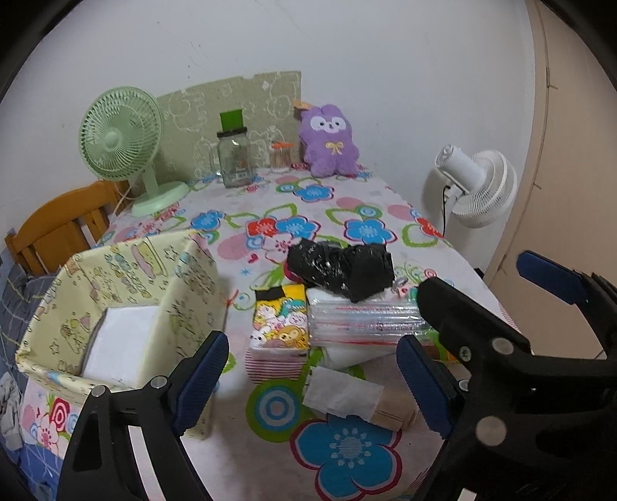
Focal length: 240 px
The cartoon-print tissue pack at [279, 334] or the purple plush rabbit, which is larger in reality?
The purple plush rabbit
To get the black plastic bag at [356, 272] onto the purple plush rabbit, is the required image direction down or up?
Up
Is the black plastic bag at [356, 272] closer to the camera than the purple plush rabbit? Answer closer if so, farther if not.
Closer
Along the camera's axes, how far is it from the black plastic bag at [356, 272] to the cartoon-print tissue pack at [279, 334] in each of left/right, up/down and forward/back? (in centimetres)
Left 6.6 centimetres, down 5.4 centimetres, forward 0.1 centimetres
